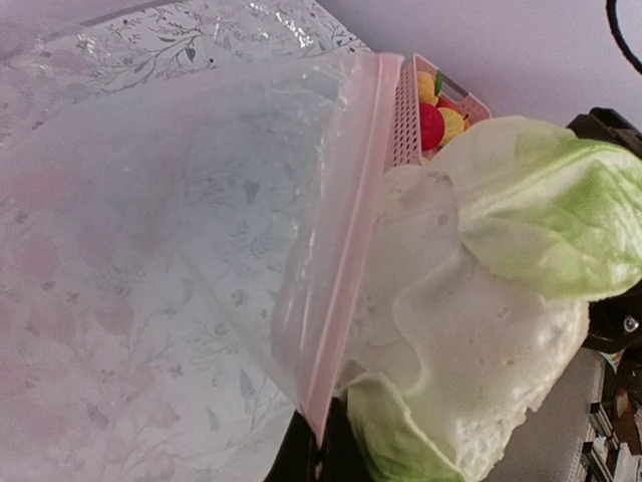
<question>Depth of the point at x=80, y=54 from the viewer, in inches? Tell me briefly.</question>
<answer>The z-distance from the camera to the point at x=80, y=54 is 12.7 inches.</answer>
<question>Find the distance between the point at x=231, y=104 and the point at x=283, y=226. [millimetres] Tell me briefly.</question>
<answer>Taking depth into account, the point at x=231, y=104 and the point at x=283, y=226 are 173 millimetres apart.</answer>
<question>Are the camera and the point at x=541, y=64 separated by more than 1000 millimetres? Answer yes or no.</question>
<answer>No.</answer>
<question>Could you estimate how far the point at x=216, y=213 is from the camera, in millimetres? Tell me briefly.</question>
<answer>The point at x=216, y=213 lies at roughly 344 millimetres from the camera.</answer>
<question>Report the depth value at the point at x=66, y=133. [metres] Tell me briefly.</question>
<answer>From the viewpoint of this photo, the point at x=66, y=133 is 0.288 metres away.</answer>
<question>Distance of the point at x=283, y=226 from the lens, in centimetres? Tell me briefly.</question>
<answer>From where the picture was taken, the point at x=283, y=226 is about 37.7 centimetres away.</answer>
